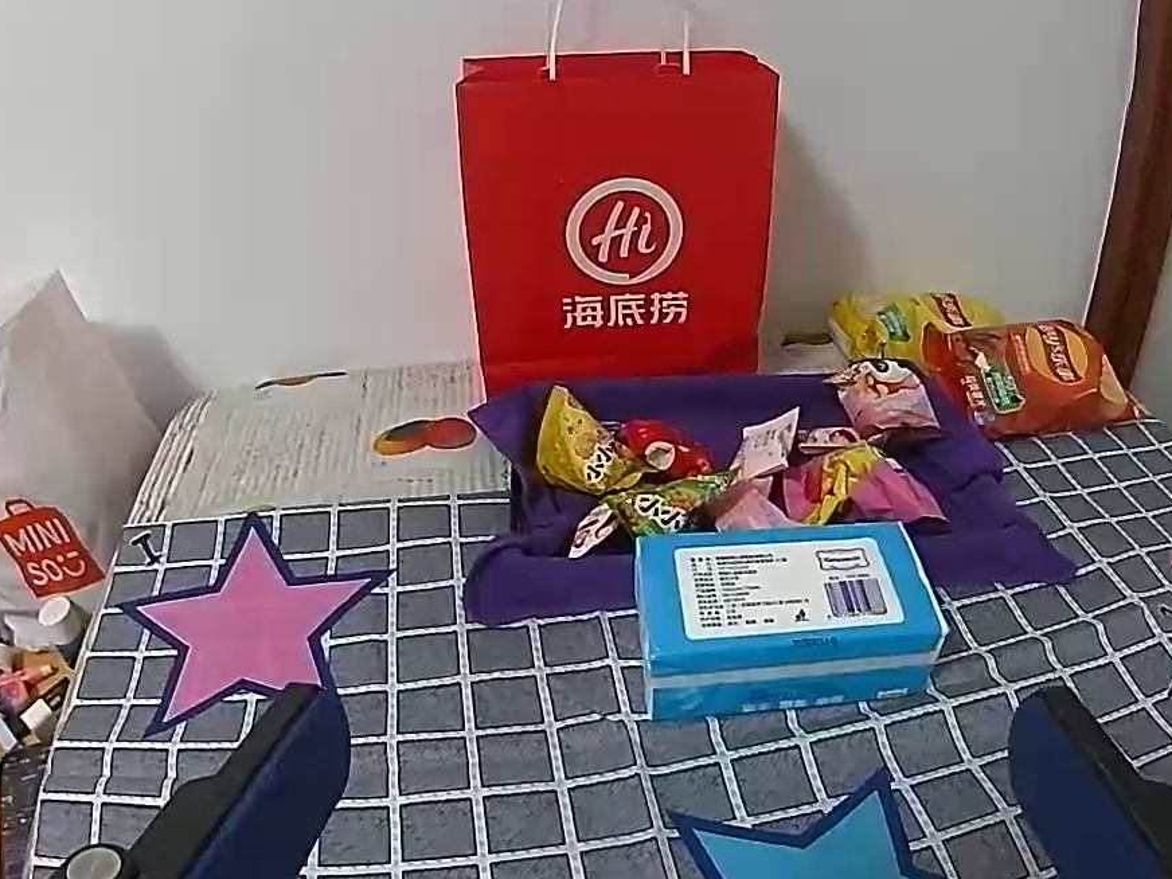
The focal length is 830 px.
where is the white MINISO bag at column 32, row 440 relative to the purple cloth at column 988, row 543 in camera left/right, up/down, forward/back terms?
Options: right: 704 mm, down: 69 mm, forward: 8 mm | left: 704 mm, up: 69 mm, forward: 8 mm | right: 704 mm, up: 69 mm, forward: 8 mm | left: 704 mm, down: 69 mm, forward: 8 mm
left: 704 mm, up: 69 mm, forward: 8 mm

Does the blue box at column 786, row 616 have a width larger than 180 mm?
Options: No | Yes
No

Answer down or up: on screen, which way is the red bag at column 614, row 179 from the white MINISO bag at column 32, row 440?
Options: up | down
up

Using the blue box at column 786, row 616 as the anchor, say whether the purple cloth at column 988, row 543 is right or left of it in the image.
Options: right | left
right

